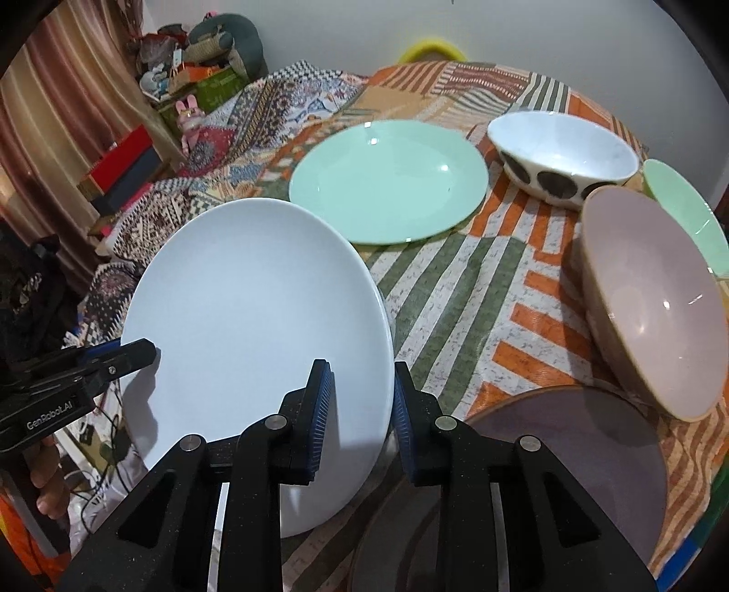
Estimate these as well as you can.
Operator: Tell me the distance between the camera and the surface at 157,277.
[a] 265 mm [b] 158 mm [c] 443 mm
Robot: b
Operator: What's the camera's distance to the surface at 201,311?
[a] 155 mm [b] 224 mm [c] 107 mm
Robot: a
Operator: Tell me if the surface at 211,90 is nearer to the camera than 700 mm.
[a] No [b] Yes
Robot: a
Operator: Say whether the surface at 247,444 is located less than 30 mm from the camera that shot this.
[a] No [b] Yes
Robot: a
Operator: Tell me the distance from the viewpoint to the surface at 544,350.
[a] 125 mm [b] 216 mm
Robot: a
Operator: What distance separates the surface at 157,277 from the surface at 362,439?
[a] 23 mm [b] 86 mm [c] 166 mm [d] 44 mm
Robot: c
